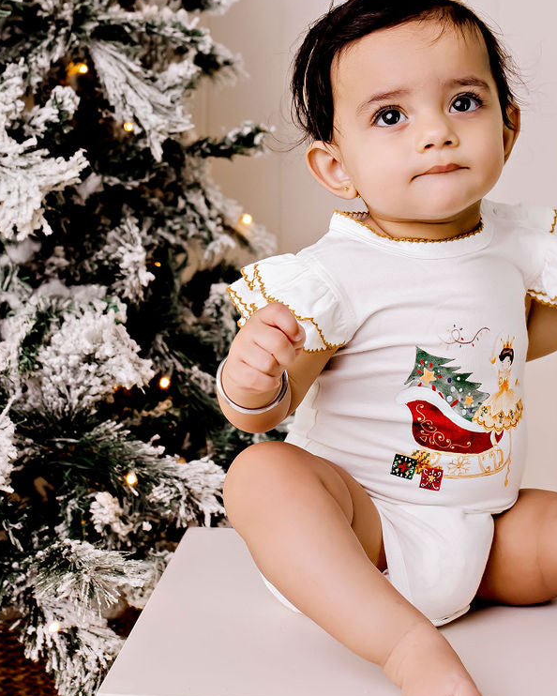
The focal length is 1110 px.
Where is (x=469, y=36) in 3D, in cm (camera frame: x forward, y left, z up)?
(99, -17, 28)

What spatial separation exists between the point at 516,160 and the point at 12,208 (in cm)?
94

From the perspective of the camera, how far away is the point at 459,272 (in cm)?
102

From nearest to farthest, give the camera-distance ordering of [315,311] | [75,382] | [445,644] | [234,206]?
1. [445,644]
2. [315,311]
3. [75,382]
4. [234,206]

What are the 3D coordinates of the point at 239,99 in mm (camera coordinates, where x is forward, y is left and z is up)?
(1768, 62, 398)

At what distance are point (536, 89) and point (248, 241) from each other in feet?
2.01

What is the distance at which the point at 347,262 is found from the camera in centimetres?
101

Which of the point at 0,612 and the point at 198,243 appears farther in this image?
the point at 198,243

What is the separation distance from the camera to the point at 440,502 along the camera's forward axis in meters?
1.01

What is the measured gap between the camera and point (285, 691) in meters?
0.82

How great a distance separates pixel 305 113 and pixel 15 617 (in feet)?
2.37

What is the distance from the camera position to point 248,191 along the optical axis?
182cm

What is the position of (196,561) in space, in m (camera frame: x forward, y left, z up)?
(1.12, 0.08, -0.21)

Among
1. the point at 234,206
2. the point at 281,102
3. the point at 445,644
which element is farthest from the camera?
the point at 281,102

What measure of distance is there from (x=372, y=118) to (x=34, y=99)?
0.59 meters

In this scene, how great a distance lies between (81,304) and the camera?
1.25 m

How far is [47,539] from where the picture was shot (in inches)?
48.3

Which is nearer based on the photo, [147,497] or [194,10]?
[147,497]

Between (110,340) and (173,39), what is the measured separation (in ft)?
1.26

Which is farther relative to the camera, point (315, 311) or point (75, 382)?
point (75, 382)

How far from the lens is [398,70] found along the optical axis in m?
0.97

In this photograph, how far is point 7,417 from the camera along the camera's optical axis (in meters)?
1.20

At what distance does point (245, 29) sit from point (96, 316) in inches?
29.1
